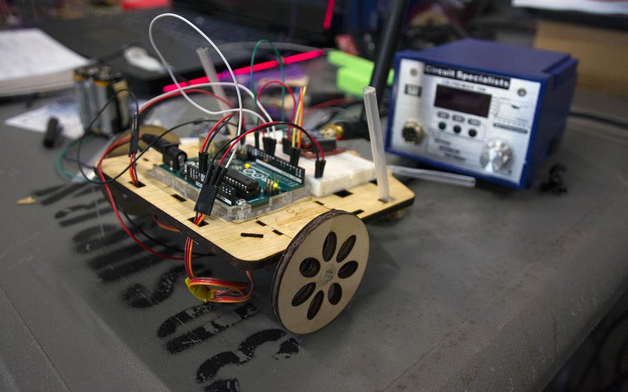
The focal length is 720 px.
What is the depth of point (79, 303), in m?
0.443
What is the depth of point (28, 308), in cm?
43.7
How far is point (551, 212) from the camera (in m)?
0.570
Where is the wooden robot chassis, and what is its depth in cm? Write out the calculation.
Position in the image: (281, 239)
Edges: (105, 173), (364, 264)
Size in pixels = √((364 - 105)² + (264 - 173)²) = 275 px
Actual size ≈ 16.3 cm
Depth = focal length × actual size / size in pixels = 720 × 16.3 / 275 = 42.7 cm
